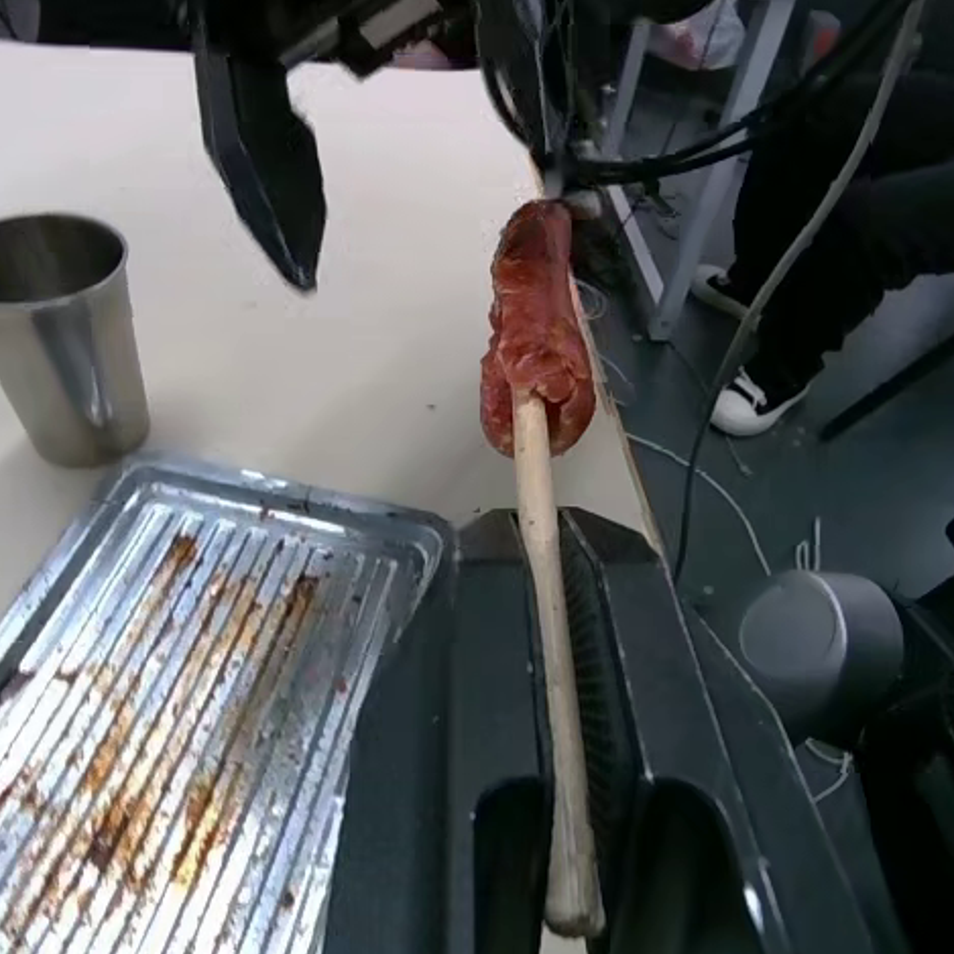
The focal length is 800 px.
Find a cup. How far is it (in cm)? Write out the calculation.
Position in the image: (45, 332)
Edge pixels: (8, 218), (137, 447)
Span in pixels = √((137 − 8)² + (447 − 218)²) = 263 px
Physical span ≈ 10.6 cm
Distance from the camera = focal length × physical span ÷ span in pixels = 800 × 10.6 ÷ 263 = 32.2 cm
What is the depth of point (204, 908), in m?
0.23
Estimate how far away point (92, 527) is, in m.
0.32
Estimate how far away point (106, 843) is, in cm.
23.8
